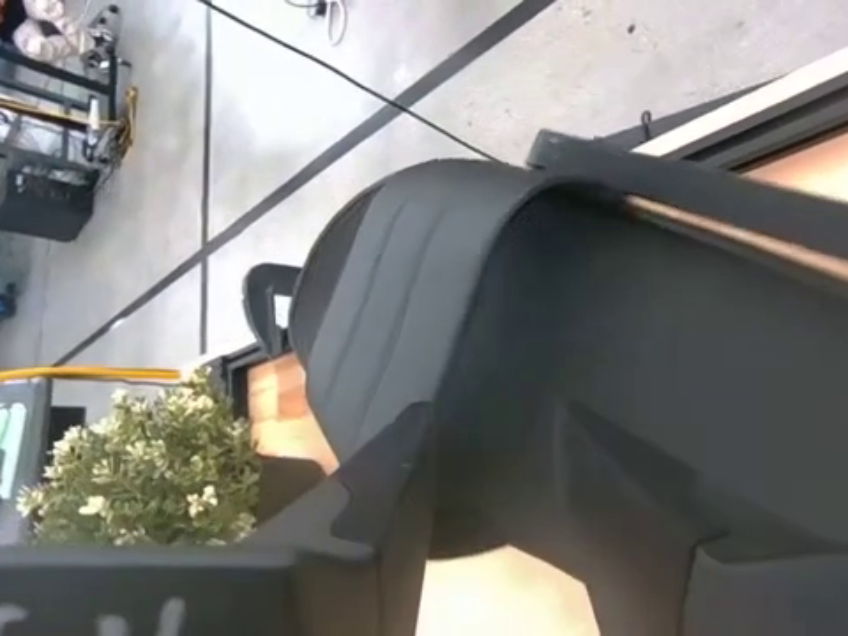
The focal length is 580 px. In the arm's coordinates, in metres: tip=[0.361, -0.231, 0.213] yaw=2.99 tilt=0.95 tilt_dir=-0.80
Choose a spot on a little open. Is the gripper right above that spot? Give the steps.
Little open: pixel (488, 440)
Going straight down, the gripper lands at: (841, 415)
Offset right in the image ≈ -0.027 m
Offset up in the image ≈ -0.005 m
Image right, in the arm's axes = (cos(yaw), sin(yaw)) = (cos(2.99), sin(2.99)) = (-0.989, 0.151)
Image up, in the arm's axes = (-sin(yaw), cos(yaw)) = (-0.151, -0.989)
Move = offset right × image right + offset up × image up = -0.027 × (-0.989, 0.151) + (-0.005) × (-0.151, -0.989) = (0.027, 0.001) m
Target = tip + move = (0.361, -0.231) + (0.027, 0.001) = (0.388, -0.230) m
Length of the move = √(0.027² + 0.001²) = 0.027 m
Lined up (within 0.02 m)? 0.027 ≥ 0.02, so no
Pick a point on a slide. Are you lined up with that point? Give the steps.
Slide: pixel (470, 265)
Going straight down, the gripper lands at: (841, 415)
Offset right in the image ≈ -0.020 m
Offset up in the image ≈ 0.036 m
Image right, in the arm's axes = (cos(yaw), sin(yaw)) = (cos(2.99), sin(2.99)) = (-0.989, 0.151)
Image up, in the arm's axes = (-sin(yaw), cos(yaw)) = (-0.151, -0.989)
Move = offset right × image right + offset up × image up = -0.020 × (-0.989, 0.151) + 0.036 × (-0.151, -0.989) = (0.014, -0.039) m
Target = tip + move = (0.361, -0.231) + (0.014, -0.039) = (0.375, -0.270) m
Length of the move = √(0.014² + (-0.039)²) = 0.041 m
Lined up (within 0.02 m)? 0.041 ≥ 0.02, so no
